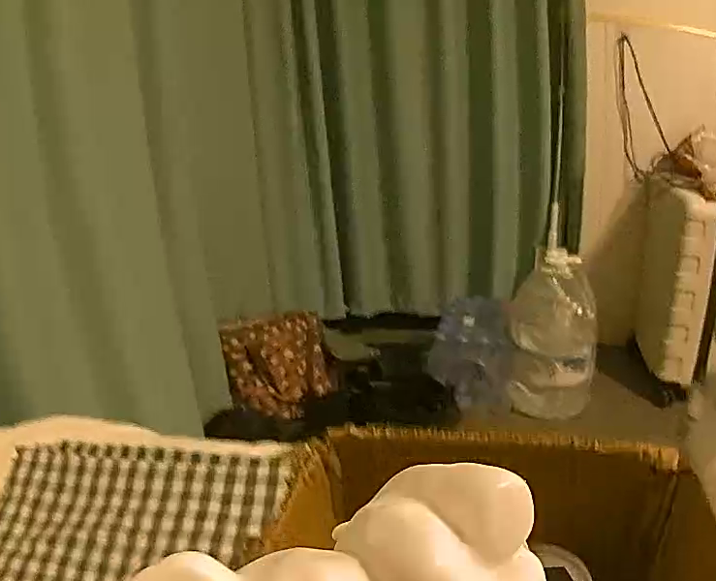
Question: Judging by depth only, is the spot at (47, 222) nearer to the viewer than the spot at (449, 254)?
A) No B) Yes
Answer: B

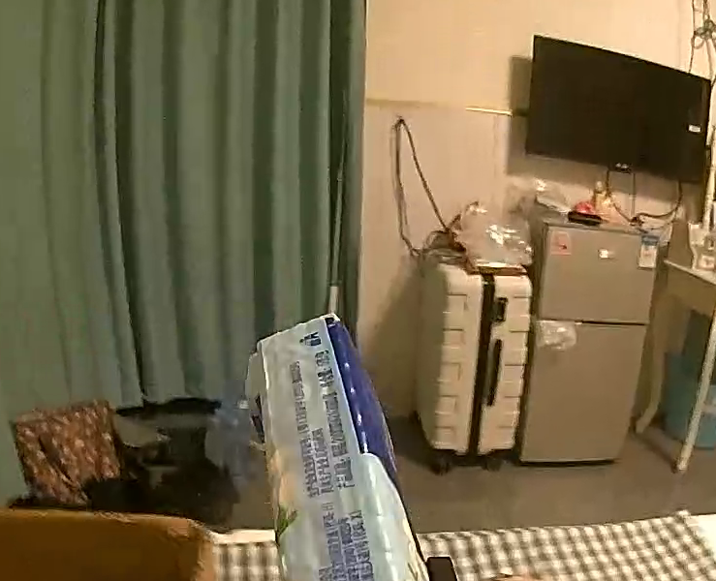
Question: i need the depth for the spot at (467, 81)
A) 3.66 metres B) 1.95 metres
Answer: B

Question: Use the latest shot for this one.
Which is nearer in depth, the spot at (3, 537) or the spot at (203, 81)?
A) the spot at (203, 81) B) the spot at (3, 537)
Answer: B

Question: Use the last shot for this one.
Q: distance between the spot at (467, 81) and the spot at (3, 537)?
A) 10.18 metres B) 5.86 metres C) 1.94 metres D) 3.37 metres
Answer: C

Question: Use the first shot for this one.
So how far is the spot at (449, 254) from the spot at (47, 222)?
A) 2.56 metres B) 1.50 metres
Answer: B

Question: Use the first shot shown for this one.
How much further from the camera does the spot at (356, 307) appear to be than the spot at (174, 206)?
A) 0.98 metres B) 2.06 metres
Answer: A

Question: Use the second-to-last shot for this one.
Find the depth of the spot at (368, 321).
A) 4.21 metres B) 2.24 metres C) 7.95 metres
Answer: B

